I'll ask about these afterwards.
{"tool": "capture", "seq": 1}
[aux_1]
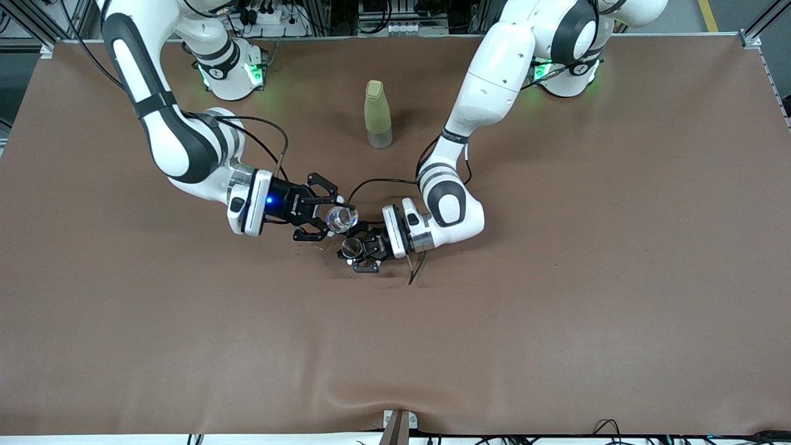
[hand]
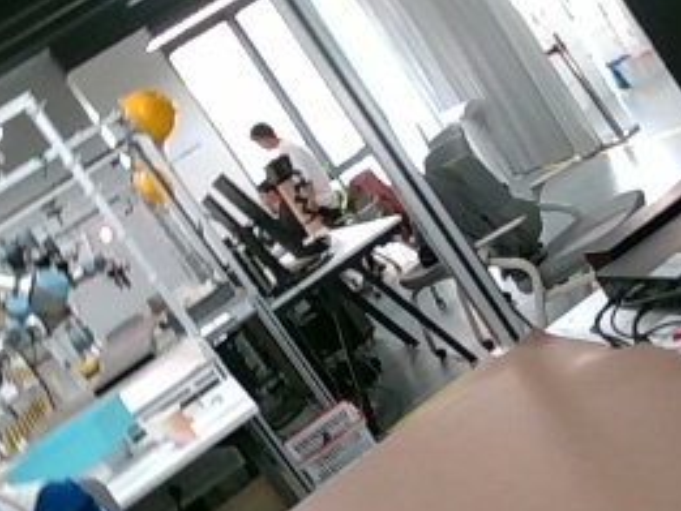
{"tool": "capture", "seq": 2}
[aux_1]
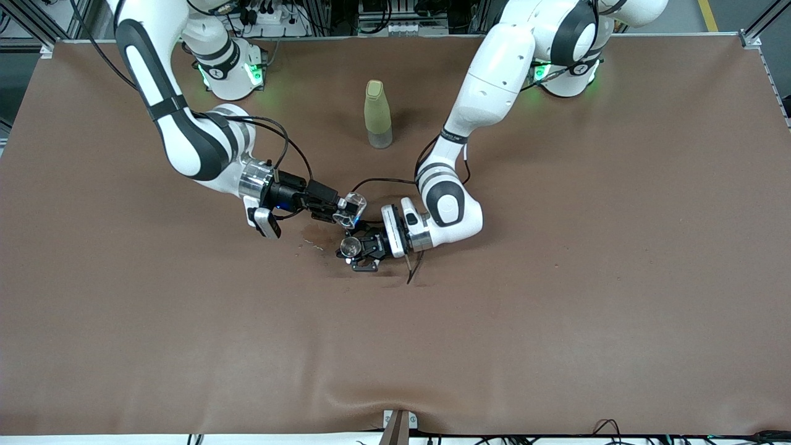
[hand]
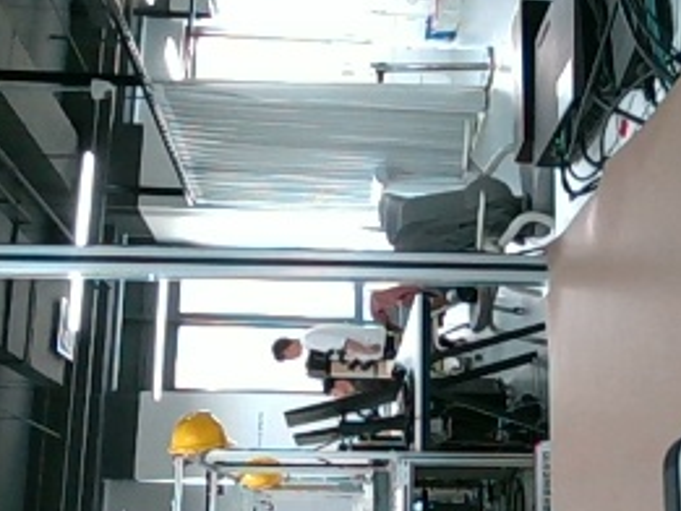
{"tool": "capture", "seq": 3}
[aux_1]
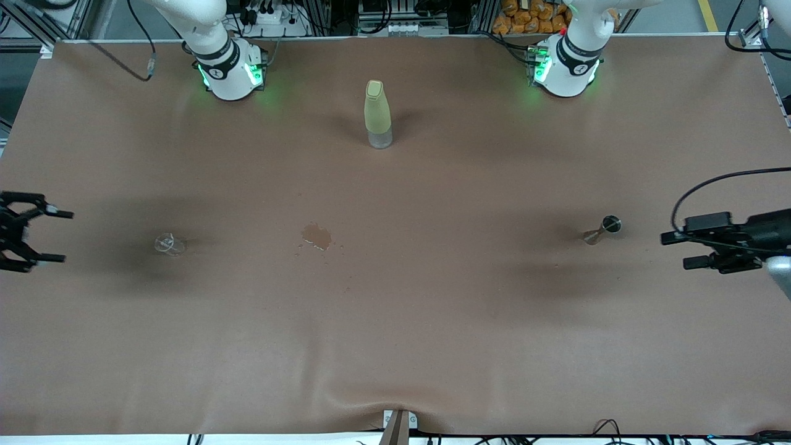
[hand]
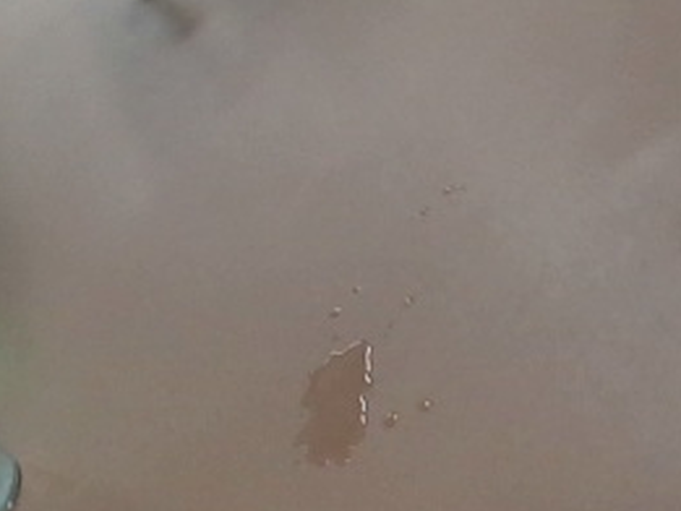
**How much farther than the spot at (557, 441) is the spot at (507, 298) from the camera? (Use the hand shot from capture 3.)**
3.3 in

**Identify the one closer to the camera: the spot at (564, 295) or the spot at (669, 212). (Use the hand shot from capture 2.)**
the spot at (669, 212)

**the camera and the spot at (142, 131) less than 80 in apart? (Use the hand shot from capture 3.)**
yes

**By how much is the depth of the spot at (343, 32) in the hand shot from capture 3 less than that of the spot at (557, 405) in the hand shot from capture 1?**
7.8 in

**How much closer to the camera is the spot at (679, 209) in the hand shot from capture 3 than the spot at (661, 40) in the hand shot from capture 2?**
13.7 in

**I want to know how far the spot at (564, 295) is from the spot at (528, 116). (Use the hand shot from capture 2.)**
10.3 in

